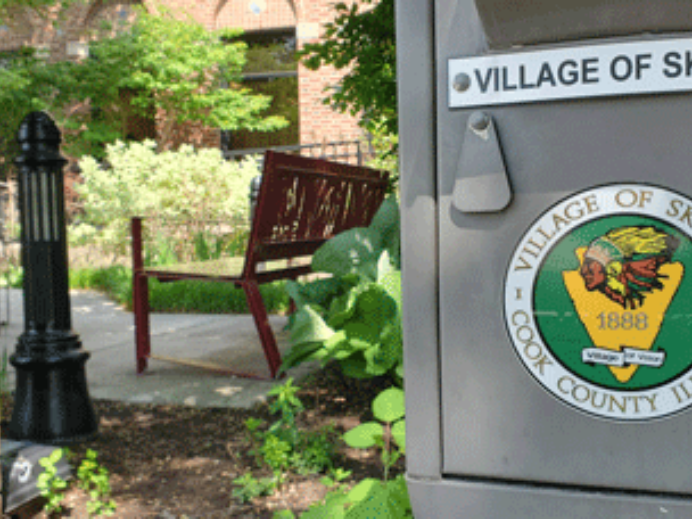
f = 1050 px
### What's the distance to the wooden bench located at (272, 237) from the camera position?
12.9 feet

